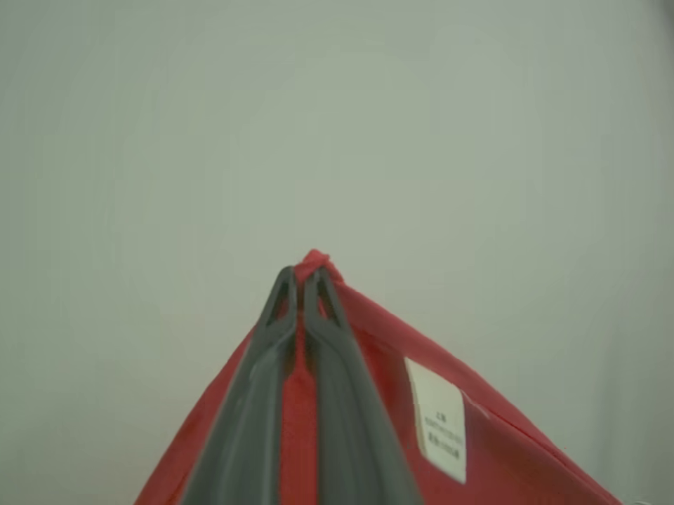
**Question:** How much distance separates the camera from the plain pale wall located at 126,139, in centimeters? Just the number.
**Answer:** 27.9

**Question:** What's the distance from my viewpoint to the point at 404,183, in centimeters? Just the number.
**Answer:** 35.4

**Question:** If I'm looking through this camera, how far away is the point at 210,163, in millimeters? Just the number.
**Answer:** 298

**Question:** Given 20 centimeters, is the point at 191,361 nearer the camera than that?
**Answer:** No.

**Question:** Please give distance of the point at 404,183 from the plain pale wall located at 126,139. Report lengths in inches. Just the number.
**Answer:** 10.3

